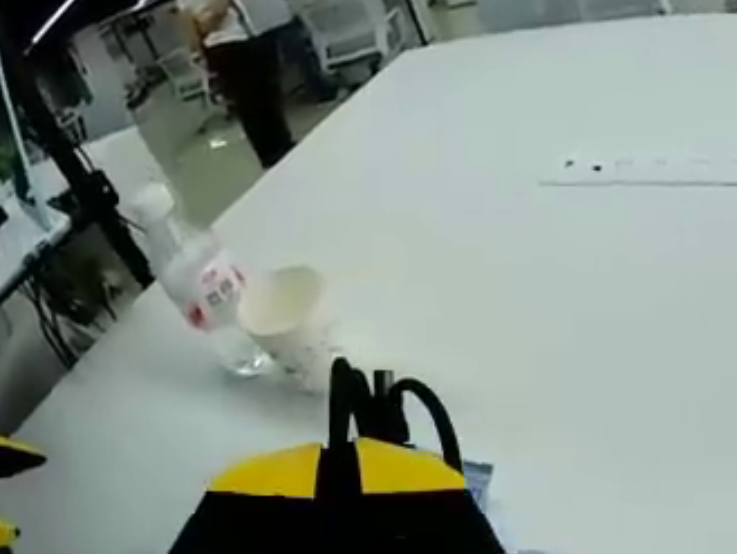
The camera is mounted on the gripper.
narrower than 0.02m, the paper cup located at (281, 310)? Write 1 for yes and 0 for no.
0

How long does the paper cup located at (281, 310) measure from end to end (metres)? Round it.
Around 0.08m.

